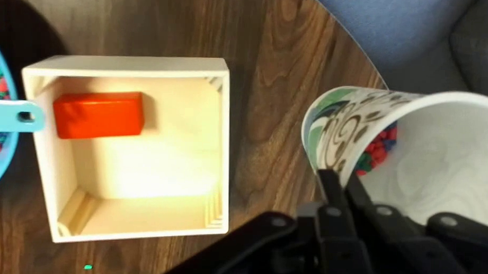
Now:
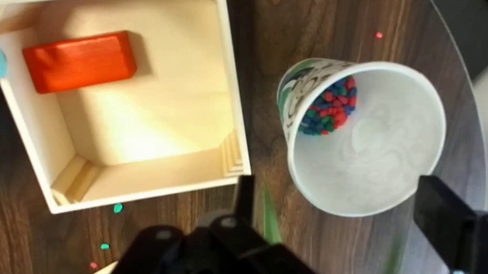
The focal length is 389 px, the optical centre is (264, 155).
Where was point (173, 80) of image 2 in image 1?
[173, 135]
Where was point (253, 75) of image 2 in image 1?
[241, 139]
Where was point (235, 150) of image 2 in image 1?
[218, 203]
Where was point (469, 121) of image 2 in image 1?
hidden
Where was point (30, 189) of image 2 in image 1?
[31, 211]
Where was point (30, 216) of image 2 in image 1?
[25, 233]
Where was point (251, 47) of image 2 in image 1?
[243, 117]
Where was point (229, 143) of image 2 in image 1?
[212, 194]
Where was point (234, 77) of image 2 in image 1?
[227, 150]
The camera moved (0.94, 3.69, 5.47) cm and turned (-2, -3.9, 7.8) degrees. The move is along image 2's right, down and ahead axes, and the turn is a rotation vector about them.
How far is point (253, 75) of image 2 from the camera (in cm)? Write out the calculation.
Same point in image 1: (241, 139)
Lens distortion: small
Corrected for the turn = (241, 139) rotated by (2, 3.9, -7.8) degrees = (265, 127)
Parallax in y = 127 - 75 = 52 px
Pixels from centre = 127 - 155 = -28 px
Depth = (focal length * move down - pixels from centre * move ahead) / parallax = (389 * 3.69 - (-28) * 5.47) / 52 = (1435.41 - (-153.16)) / 52 = 1588.57 / 52 = 30.5 cm
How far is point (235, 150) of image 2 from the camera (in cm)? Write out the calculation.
Same point in image 1: (218, 203)
Lens distortion: small
Corrected for the turn = (218, 203) rotated by (2, 3.9, -7.8) degrees = (251, 193)
Parallax in y = 193 - 150 = 43 px
Pixels from centre = 193 - 155 = 38 px
Depth = (focal length * move down - pixels from centre * move ahead) / parallax = (389 * 3.69 - 38 * 5.47) / 43 = (1435.41 - 207.86) / 43 = 1227.55 / 43 = 28.5 cm
